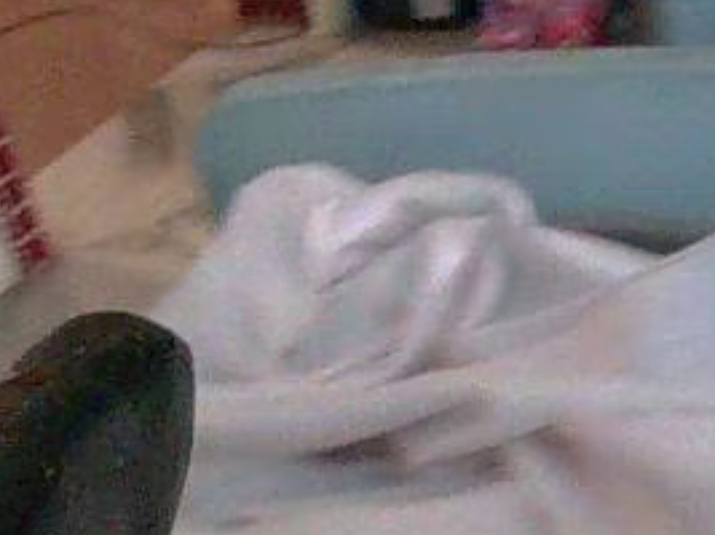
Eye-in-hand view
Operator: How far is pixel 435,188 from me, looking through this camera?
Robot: 38.3 centimetres.
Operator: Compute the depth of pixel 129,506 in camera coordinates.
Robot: 8.7 centimetres.
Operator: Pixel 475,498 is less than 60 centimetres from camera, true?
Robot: Yes.
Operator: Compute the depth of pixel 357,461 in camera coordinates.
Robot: 29.6 centimetres.
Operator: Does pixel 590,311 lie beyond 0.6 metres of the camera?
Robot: No.
